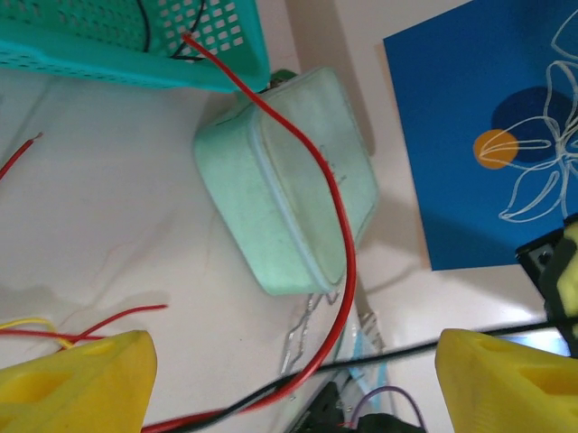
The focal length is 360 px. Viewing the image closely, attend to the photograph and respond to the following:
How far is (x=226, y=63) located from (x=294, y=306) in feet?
1.026

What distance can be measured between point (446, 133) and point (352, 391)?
45.2 cm

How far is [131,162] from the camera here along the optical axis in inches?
12.18

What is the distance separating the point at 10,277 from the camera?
0.225 metres

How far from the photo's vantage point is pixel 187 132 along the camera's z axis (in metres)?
0.368

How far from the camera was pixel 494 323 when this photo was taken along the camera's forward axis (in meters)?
0.600

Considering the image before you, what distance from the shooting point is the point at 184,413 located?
0.313m

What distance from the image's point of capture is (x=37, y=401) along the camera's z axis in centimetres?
6.2

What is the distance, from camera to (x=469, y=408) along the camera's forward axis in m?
0.079

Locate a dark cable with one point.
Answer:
(406, 350)

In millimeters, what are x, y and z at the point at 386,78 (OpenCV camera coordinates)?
(169, -241, 618)

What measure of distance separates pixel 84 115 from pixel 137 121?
4.8cm

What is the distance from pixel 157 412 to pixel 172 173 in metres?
0.212

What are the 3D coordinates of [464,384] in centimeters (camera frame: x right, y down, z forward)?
(4.0, 3.9, 8.1)

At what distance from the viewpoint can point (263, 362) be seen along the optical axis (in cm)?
41.0

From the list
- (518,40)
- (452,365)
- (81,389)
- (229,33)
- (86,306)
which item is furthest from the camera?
(518,40)

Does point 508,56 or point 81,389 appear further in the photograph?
point 508,56

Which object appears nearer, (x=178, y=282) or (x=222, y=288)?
(x=178, y=282)

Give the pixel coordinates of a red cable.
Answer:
(352, 262)
